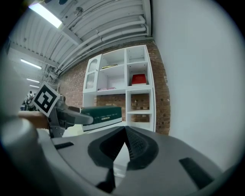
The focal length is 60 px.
What's the range from the camera to the spot at pixel (82, 86), in cm?
Answer:
Around 131.7 centimetres.
With the spot at pixel (148, 59) as zero, what's the depth of the spot at pixel (155, 87), in cm?
Answer:
That's about 23.9 centimetres.
Farther one, the spot at pixel (106, 101) or the pack seen at (102, 115)?
Answer:
The spot at pixel (106, 101), I'd say.
